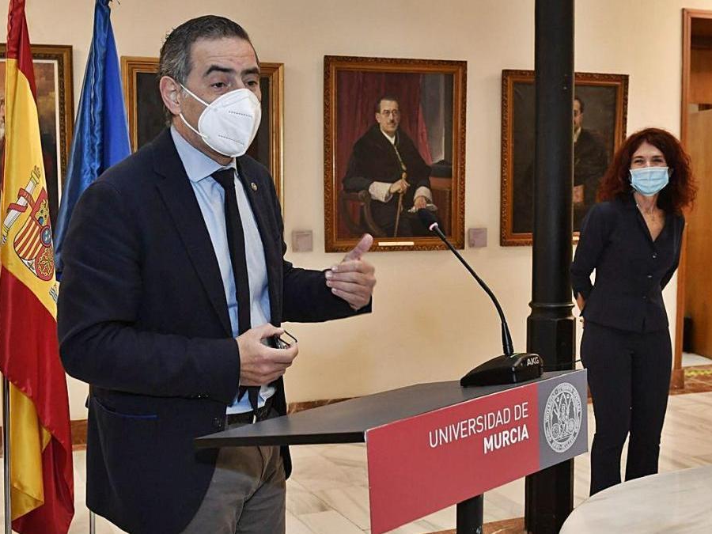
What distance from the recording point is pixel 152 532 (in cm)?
193

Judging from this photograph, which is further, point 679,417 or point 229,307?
point 679,417

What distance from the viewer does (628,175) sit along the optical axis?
4.28 metres

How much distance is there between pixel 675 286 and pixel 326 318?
556 cm

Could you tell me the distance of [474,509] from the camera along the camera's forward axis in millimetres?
1595

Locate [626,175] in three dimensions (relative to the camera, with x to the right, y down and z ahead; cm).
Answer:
(124, -42, 428)

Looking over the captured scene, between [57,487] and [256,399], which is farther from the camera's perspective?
[57,487]

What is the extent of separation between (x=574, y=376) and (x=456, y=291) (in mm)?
4788

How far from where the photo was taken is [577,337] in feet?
22.6

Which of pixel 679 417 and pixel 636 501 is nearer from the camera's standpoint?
pixel 636 501

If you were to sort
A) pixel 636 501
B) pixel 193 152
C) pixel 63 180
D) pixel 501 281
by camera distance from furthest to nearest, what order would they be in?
pixel 501 281 → pixel 63 180 → pixel 193 152 → pixel 636 501

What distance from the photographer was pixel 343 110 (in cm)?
617

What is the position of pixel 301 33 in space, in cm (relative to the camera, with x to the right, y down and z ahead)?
(-36, -151, 608)

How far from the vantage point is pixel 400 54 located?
631 centimetres

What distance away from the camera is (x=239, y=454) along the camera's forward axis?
2.00m

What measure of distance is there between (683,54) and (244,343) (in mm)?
6158

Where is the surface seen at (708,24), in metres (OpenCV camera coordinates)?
(2.81, -1.93, 7.45)

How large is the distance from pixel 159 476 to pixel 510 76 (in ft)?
16.8

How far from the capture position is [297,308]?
2.26 meters

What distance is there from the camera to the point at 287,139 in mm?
6085

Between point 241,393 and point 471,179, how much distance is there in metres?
4.74

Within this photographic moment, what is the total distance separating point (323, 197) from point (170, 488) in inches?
172

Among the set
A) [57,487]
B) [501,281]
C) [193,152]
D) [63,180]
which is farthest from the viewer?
[501,281]
